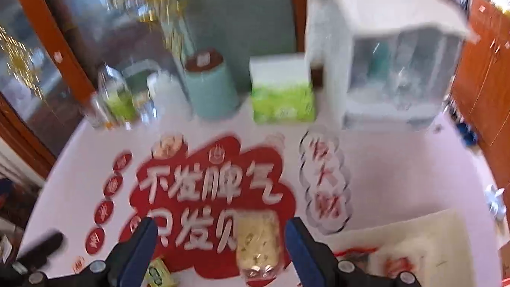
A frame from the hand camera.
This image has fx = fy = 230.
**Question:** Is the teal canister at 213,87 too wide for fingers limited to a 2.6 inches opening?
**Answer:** Yes

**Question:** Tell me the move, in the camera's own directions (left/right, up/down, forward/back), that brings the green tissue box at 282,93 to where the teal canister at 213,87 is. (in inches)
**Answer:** Left 5.5 inches, up 0.6 inches, forward 0.9 inches

